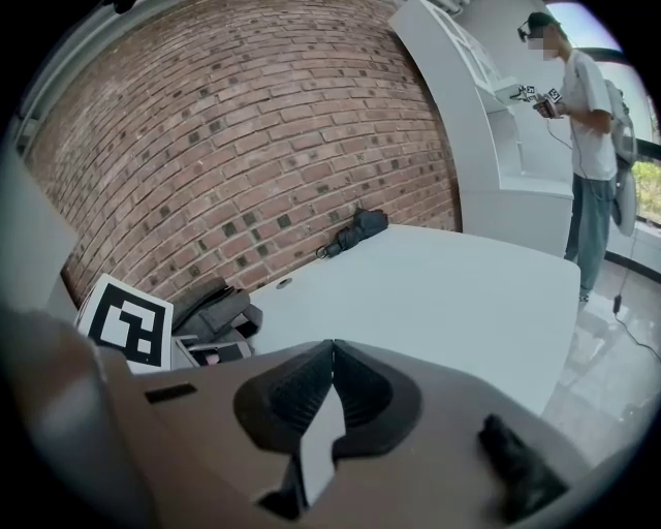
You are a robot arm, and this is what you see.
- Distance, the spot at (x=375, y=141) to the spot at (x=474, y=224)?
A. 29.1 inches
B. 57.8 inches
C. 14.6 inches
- A
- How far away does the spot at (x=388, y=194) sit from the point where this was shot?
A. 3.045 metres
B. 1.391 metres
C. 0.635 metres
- C
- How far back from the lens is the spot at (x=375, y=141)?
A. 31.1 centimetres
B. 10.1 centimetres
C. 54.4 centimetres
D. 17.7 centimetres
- C
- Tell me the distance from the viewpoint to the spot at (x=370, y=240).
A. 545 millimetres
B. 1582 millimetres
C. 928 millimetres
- A
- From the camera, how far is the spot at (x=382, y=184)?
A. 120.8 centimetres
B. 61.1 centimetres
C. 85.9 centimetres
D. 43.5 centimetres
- B
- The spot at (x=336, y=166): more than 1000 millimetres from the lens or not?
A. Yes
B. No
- B
